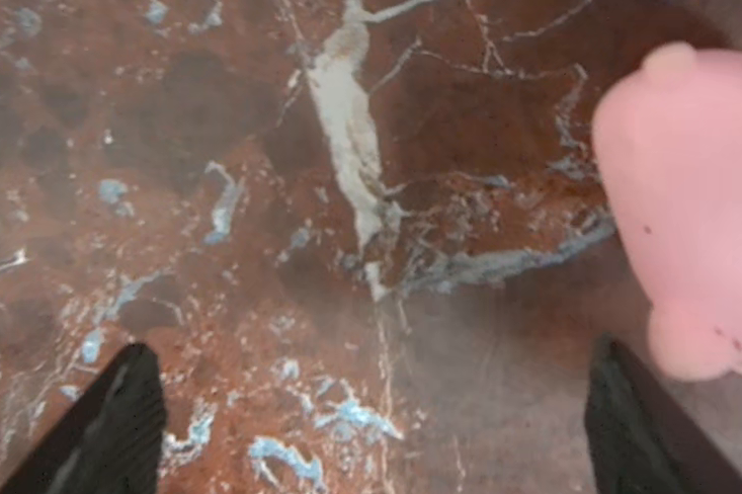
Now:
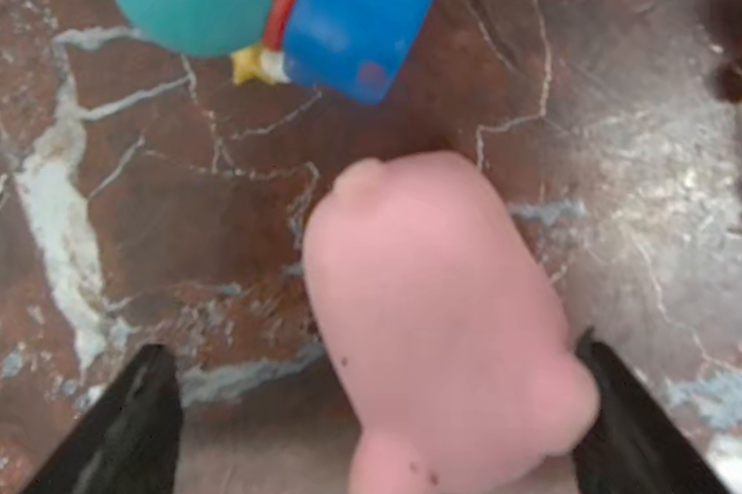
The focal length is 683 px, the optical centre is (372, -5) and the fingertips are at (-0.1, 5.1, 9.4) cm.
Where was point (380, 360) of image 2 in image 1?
[684, 228]
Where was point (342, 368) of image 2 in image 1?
[640, 239]
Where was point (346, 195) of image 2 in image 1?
[653, 73]
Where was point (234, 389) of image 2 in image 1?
[498, 274]
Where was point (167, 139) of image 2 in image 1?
[442, 40]
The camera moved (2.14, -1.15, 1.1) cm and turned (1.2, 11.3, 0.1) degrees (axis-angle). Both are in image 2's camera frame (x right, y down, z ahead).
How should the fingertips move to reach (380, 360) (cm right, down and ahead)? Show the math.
Match in image 1: (684, 228)
Lens distortion: small
Corrected for the turn = (684, 228) rotated by (-1.2, -11.3, -0.1) degrees = (535, 228)
Disparity in x = 535 - 380 = 155 px
Pixels from centre = 535 - 372 = 163 px
Depth = (focal length × move right - pixels from centre × move ahead) / disparity = (683 × 2.14 - 163 × 1.1) / 155 = (1461.62 - 179.3) / 155 = 1282.32 / 155 = 8.3 cm
Right of the camera ≈ 0.1 cm
Down from the camera ≈ 4.1 cm
Offset = (right, down, depth) - fingertips = (0.1, 4.1, 8.3) - (-0.1, 5.1, 9.4) = (0.2, -1.0, -1.1) cm
If I closed now, would that point be between the fingertips? maybe
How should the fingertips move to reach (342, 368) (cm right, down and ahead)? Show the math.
Match in image 1: (640, 239)
Lens distortion: small
Corrected for the turn = (640, 239) rotated by (-1.2, -11.3, -0.1) degrees = (496, 241)
Disparity in x = 496 - 342 = 154 px
Pixels from centre = 496 - 372 = 124 px
Depth = (focal length × move right - pixels from centre × move ahead) / disparity = (683 × 2.14 - 124 × 1.1) / 154 = (1461.62 - 136.4) / 154 = 1325.22 / 154 = 8.6 cm
Right of the camera ≈ -0.4 cm
Down from the camera ≈ 4.4 cm
Offset = (right, down, depth) - fingertips = (-0.4, 4.4, 8.6) - (-0.1, 5.1, 9.4) = (-0.3, -0.7, -0.8) cm
If I closed now, would that point be between the fingertips? yes
